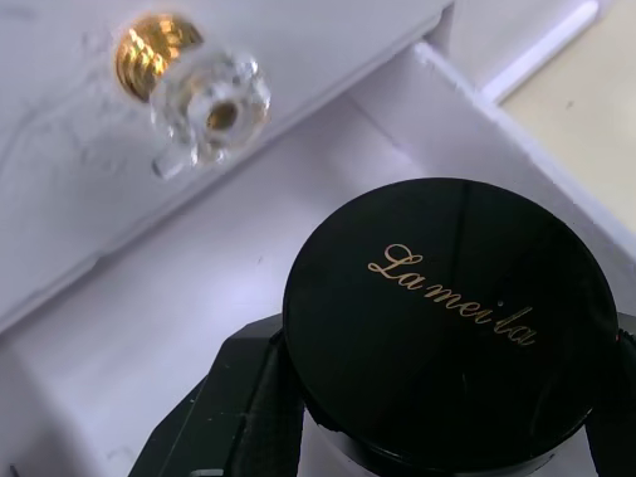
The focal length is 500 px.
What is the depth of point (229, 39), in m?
0.083
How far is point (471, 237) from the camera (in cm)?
8.4
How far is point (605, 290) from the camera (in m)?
0.079
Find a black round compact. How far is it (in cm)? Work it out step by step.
Position in the image: (451, 327)
Endpoints: (331, 215), (560, 443)
Span in pixels = sqrt((560 - 331)^2 + (443 - 215)^2) = 323 px
Physical span: about 5.1 cm
Distance from the camera = focal length * physical span / span in pixels = 500 * 5.1 / 323 = 7.9 cm
